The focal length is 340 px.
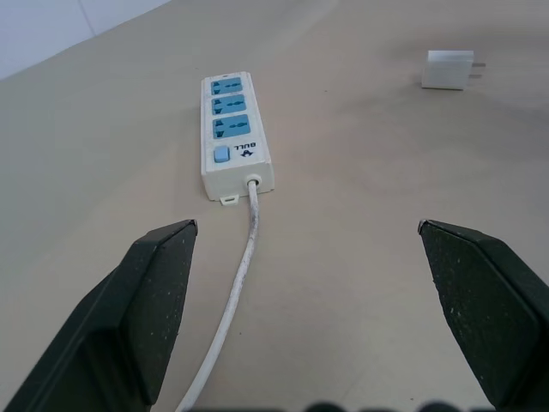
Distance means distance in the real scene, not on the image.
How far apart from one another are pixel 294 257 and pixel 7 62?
23.55 inches

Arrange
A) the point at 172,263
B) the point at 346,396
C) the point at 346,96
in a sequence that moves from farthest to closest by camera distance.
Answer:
the point at 346,96
the point at 346,396
the point at 172,263

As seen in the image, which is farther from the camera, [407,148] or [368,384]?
[407,148]

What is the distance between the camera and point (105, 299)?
6.1cm

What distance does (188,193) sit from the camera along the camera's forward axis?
304mm

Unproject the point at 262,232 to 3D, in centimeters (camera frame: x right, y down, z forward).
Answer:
(-1.0, 1.9, 26.4)

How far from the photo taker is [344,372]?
0.612ft

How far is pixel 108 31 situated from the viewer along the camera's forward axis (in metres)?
0.673

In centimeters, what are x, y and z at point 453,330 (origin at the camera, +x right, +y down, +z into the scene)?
(4.5, 3.1, 8.5)

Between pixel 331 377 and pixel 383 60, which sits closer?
pixel 331 377

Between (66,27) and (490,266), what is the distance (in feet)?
2.485

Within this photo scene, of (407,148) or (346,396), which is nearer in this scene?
(346,396)

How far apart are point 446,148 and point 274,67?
25.8cm

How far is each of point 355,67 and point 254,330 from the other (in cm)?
36.7

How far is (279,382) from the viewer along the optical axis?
0.186 meters

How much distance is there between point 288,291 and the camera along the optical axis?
225 millimetres

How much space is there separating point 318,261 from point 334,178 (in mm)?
89

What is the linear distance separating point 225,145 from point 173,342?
21.5 cm

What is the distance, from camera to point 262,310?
0.216 metres

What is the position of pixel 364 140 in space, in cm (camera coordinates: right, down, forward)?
(8.9, -6.6, 33.2)

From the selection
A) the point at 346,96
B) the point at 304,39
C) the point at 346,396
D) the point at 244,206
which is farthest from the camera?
the point at 304,39

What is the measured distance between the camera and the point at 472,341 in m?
0.077

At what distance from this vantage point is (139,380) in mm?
65
